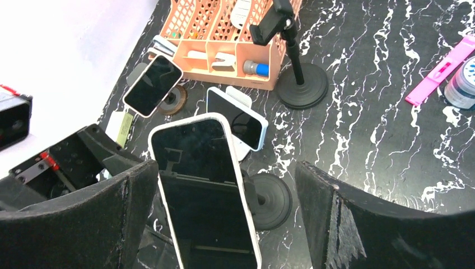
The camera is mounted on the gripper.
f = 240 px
How far do the fingertips need to slide left or right to match up with the white-cased phone near [236, 120]? (Unit: millimetres) No need to be exact. Answer: About 8 mm right, I think.
I'm aiming for the round jar near [462, 87]: left or right from here? Answer: Right for the round jar near [462, 87].
How far does the hand have to reach forward to get level with the empty black stand near [295, 78]? (Unit: millimetres) No need to be exact. Answer: Around 339 mm to go.
Advance the TCP 300 mm along its approach direction: would it remain short of the round jar near [462, 87]? Yes or no? Answer: No
Do we move right or left to line up with the empty black stand near [295, 78]? Answer: Hmm, right.
